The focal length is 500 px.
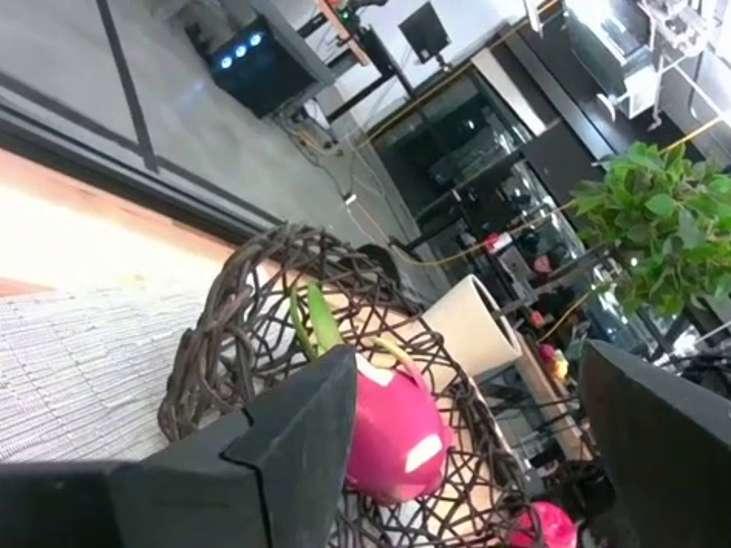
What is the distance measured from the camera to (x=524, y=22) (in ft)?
14.830

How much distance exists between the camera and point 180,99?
8.522ft

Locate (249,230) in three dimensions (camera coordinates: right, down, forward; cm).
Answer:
(-10.2, -3.9, 46.5)

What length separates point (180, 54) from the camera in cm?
290.7

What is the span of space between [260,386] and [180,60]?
294.2cm

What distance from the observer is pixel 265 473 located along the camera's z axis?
0.203ft

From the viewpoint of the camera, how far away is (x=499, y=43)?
15.034 ft

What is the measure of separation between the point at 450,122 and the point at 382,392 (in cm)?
458.5

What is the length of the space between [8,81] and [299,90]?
5.846 feet

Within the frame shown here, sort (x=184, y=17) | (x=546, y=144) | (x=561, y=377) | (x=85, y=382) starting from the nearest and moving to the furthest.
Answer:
(x=85, y=382) → (x=561, y=377) → (x=184, y=17) → (x=546, y=144)

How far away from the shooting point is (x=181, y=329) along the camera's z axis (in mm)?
344

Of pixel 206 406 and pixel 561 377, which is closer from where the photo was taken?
pixel 206 406

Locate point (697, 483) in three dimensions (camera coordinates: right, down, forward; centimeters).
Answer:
(4.5, 2.8, 6.2)

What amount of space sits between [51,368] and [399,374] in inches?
7.91

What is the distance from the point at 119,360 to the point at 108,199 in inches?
5.04

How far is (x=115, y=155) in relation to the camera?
36.8 cm

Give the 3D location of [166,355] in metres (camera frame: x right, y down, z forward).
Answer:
(-0.120, 0.050, 0.318)

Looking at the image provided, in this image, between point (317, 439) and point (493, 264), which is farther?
point (493, 264)

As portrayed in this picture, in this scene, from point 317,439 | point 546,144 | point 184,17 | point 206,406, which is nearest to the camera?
point 317,439

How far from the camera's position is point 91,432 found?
0.250m

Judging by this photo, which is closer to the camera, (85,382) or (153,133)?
(85,382)

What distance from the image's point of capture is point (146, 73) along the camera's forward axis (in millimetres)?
2444

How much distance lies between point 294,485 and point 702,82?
4.843 metres
